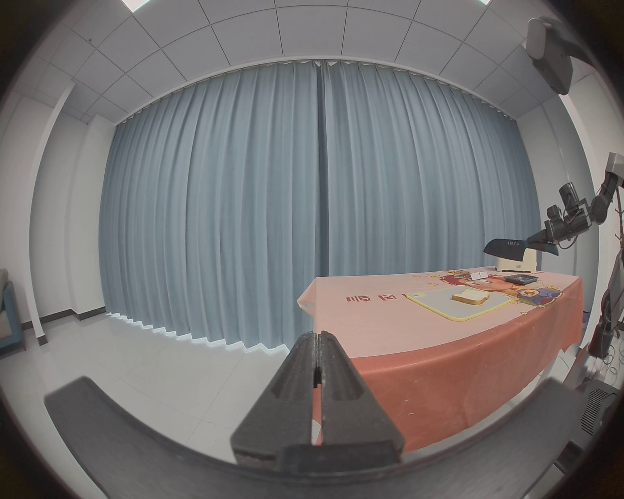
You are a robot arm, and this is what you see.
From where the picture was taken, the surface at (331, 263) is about 1.21 metres away.
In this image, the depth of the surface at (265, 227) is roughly 1.25 metres.
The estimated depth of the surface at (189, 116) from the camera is 1.22 metres.
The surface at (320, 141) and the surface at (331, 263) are 0.98 metres apart.
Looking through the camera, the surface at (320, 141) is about 1.23 metres away.
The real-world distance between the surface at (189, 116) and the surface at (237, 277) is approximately 1.75 metres.
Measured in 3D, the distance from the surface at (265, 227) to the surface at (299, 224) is 0.27 metres.
